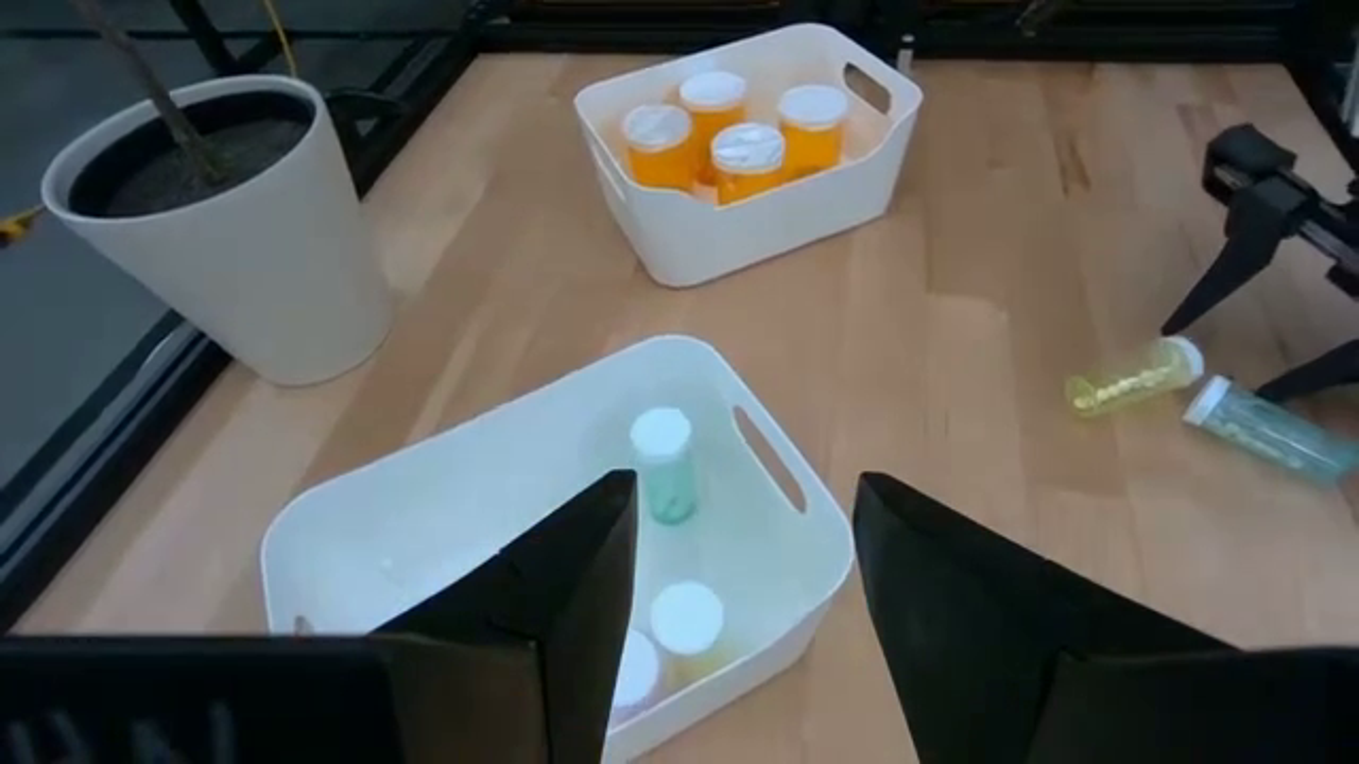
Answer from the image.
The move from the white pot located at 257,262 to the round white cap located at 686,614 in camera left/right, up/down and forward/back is 21.5 cm to the right, 14.4 cm down and 9.7 cm back.
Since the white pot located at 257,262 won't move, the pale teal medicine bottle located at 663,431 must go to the left in the image to meet it.
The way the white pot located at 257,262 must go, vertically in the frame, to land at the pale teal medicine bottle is down.
